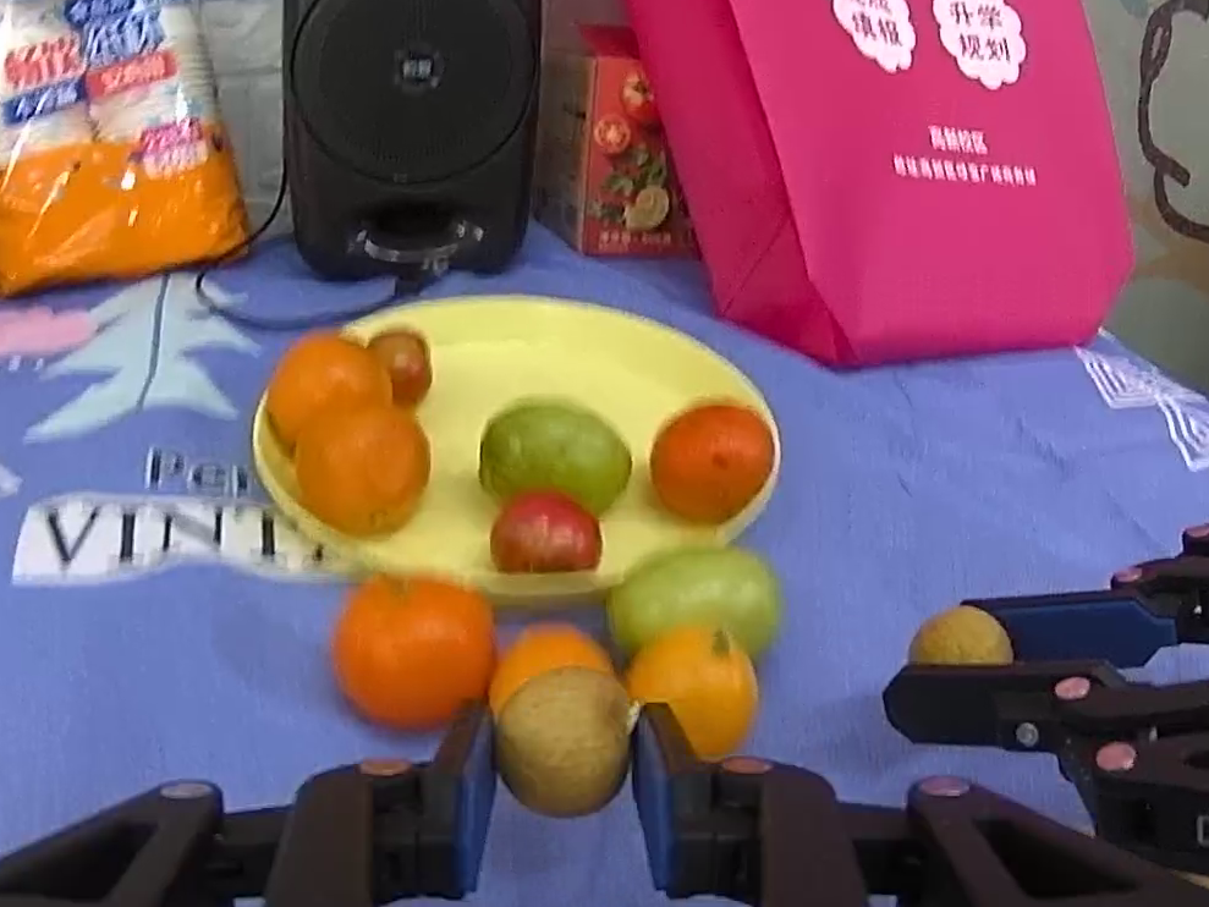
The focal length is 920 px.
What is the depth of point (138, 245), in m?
0.419
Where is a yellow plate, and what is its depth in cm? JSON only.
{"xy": [604, 347], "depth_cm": 38.7}
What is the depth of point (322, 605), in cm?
25.0
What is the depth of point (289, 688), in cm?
22.2
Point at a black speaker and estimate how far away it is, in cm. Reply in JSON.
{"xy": [411, 66], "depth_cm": 39.8}
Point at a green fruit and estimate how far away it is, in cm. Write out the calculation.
Position in the image: (696, 598)
Opposite edges: (606, 601), (782, 603)
Size in the image = √((782 − 606)² + (603 − 601)²) = 176 px
True size ≈ 4.6 cm
Distance from the camera = focal length × true size / size in the image = 920 × 4.6 / 176 = 24.0 cm
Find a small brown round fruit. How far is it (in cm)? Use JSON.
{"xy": [564, 741], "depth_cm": 14.2}
